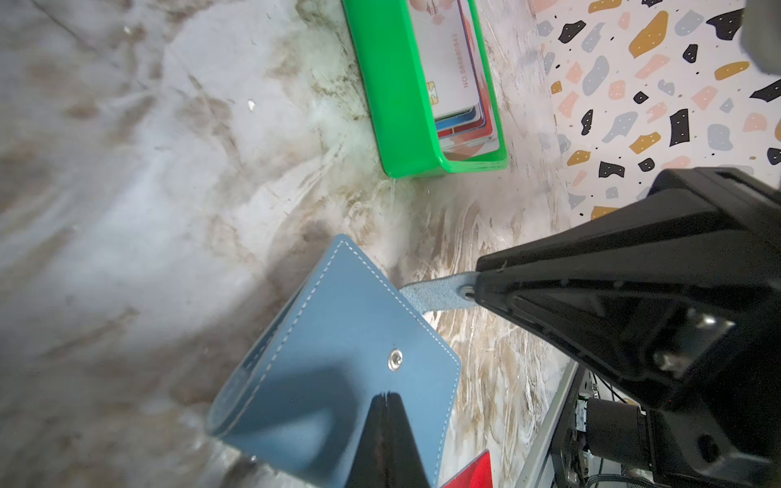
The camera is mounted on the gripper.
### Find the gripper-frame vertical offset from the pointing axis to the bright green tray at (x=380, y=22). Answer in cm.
up by 12.0 centimetres

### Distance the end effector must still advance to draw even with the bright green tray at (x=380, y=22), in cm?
9.6 centimetres

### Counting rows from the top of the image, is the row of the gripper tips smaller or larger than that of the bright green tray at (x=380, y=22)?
larger

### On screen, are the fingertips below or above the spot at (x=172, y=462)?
above

